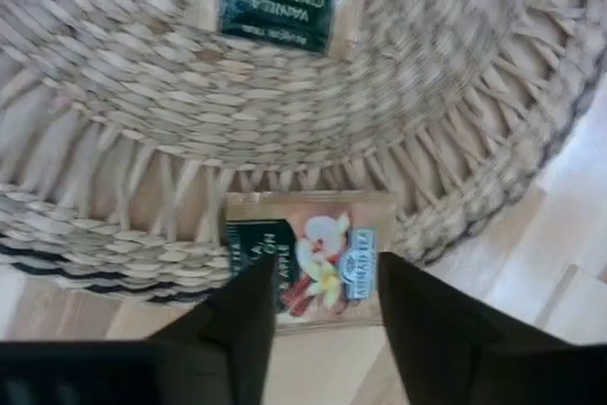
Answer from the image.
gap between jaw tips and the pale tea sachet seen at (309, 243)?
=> 6 cm.
